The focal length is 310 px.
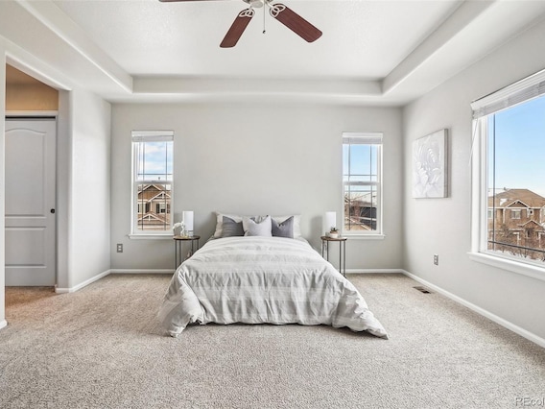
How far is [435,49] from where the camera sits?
10.1ft

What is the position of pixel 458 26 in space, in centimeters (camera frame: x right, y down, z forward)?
(158, -152, 270)

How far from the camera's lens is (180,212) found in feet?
15.8

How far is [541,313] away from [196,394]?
2.58 meters

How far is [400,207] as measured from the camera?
16.1 feet

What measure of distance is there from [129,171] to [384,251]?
13.5ft

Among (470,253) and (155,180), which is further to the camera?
(155,180)

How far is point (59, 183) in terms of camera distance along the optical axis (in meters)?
3.80

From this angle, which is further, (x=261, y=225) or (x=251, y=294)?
(x=261, y=225)

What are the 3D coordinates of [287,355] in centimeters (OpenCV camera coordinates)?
(10, 107, 223)

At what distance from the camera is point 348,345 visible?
7.85 ft

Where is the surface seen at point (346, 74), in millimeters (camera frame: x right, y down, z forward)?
(977, -1713, 4154)

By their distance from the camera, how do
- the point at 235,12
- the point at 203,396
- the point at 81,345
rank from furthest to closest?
the point at 235,12 > the point at 81,345 > the point at 203,396

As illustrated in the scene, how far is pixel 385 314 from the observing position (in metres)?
3.07

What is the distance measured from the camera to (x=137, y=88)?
14.1 ft

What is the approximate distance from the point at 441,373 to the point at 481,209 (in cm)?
195

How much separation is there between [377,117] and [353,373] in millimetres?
3943

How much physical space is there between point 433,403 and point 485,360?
2.49ft

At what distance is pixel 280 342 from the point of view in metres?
2.44

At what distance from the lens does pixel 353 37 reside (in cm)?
321

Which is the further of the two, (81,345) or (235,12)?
(235,12)

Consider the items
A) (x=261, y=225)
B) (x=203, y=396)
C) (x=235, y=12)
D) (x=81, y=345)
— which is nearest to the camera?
(x=203, y=396)

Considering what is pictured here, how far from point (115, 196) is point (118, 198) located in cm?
5
